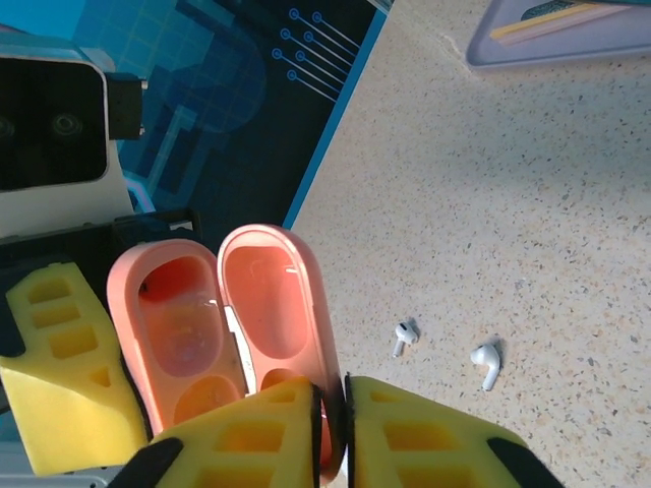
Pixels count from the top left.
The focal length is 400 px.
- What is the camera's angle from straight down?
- 63 degrees
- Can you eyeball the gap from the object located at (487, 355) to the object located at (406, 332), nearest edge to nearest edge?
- 7.1 centimeters
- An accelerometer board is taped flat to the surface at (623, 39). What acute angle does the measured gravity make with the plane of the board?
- 87 degrees
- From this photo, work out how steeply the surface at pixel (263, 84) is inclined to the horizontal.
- 89 degrees
